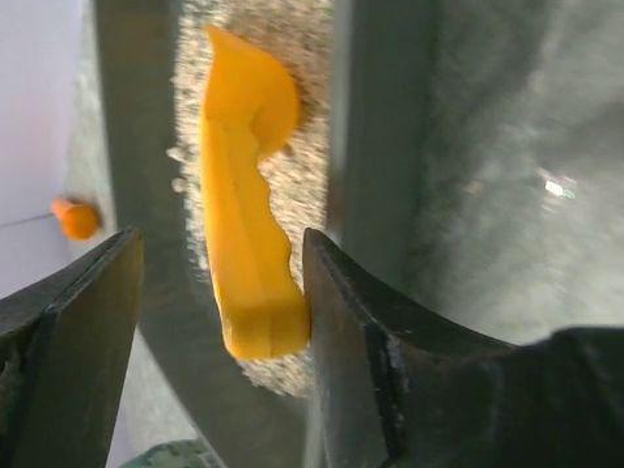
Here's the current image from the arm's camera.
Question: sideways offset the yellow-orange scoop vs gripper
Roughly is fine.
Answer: Right: 10 mm.

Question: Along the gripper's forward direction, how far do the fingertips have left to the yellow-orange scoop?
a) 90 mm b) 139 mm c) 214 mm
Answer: a

